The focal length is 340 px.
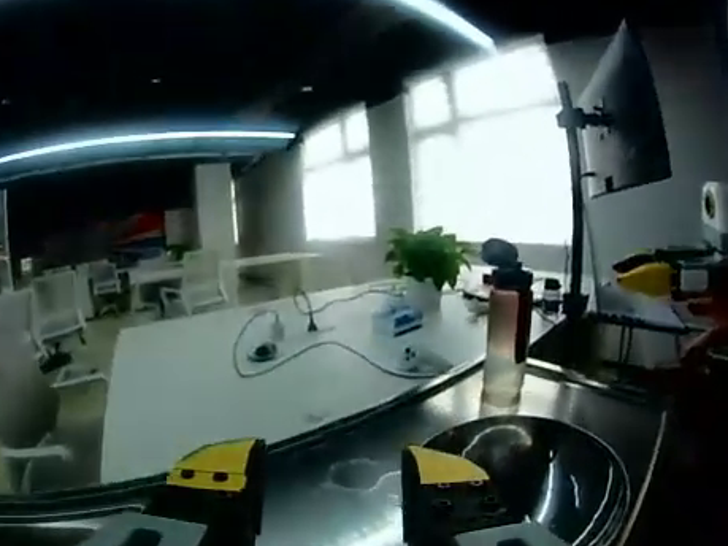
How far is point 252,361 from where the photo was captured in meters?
0.836

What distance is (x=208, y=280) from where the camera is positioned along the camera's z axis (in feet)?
9.530

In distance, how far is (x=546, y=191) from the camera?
255.9 centimetres

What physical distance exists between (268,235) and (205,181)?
1532 mm

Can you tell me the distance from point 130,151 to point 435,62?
412.0 centimetres

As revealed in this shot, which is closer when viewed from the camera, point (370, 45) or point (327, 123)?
point (370, 45)

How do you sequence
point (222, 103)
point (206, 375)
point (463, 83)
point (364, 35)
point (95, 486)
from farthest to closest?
point (222, 103) → point (463, 83) → point (364, 35) → point (206, 375) → point (95, 486)

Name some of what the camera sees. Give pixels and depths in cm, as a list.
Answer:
- shiny steel bowl [544,478]: 23.2 cm
- drinking bottle [501,345]: 50.9 cm
- potted plant [421,265]: 129.4 cm

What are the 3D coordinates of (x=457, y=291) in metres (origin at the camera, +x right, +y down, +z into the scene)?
(0.465, 0.085, 1.621)

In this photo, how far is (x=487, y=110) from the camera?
9.311ft

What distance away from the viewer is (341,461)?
0.380m

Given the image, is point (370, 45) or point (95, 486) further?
point (370, 45)

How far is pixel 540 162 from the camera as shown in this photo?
255.5 centimetres

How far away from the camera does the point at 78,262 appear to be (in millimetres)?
3823

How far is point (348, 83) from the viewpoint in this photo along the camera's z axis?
3.740 meters

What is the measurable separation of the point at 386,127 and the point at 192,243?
3.840 metres

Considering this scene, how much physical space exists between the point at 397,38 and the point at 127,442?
364.5 cm

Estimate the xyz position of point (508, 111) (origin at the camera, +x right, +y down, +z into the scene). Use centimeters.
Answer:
(137.1, -150.3, 267.4)
